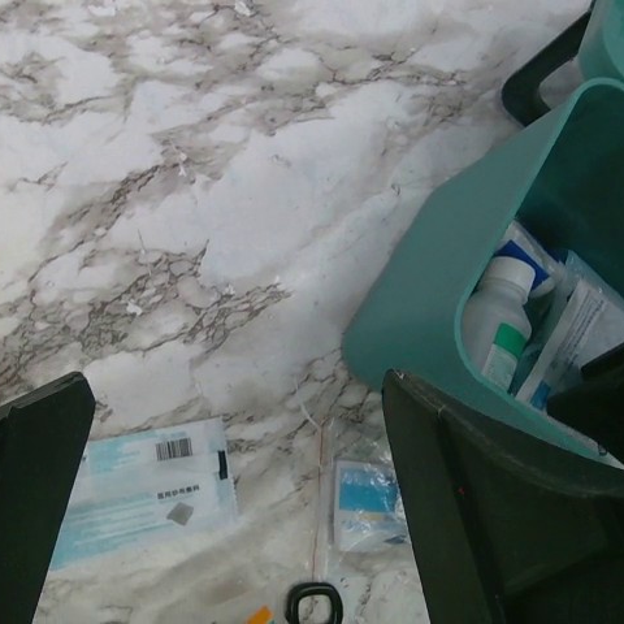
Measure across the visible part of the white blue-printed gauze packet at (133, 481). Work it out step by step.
Physical span ≈ 5.8 cm
Endpoints: (122, 437), (149, 544)
Apparent span = √((149 − 122)² + (544 − 437)²) = 110 px
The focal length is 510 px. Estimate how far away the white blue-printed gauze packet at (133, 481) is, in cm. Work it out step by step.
Depth = focal length × physical span / apparent span = 510 × 5.8 / 110 = 26.9 cm
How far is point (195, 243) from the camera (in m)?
0.30
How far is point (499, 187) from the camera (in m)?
0.23
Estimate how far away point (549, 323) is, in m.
0.31
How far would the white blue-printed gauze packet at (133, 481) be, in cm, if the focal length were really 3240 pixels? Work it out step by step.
Depth = focal length × physical span / apparent span = 3240 × 5.8 / 110 = 170.8 cm
